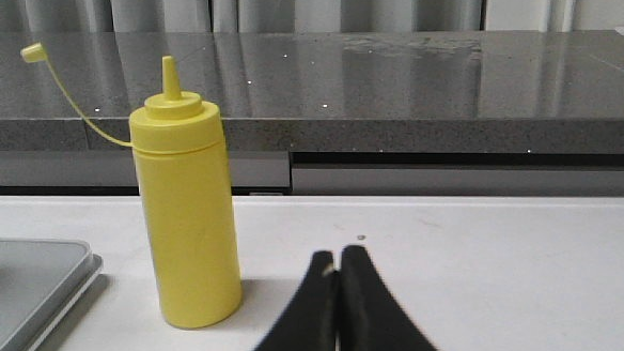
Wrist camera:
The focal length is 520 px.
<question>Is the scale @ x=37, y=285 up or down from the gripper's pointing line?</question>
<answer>In the end effector's frame, pointing straight at the scale @ x=37, y=285 requires the gripper to move down.</answer>
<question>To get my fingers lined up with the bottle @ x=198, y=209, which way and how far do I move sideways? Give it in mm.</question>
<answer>102 millimetres left to line up with the bottle @ x=198, y=209.</answer>
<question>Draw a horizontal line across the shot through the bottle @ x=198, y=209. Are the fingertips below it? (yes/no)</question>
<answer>Yes.</answer>
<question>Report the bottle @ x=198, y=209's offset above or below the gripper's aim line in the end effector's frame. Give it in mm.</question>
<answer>For the arm to point straight at the bottle @ x=198, y=209, its up/down shift in the tool frame is 100 millimetres down.</answer>
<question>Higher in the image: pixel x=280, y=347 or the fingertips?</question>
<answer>The fingertips are higher in the image.</answer>
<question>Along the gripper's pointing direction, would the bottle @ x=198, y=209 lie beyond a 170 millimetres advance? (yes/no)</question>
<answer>yes</answer>
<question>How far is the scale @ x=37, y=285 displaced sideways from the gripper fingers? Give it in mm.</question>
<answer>Looks like 232 millimetres left.</answer>
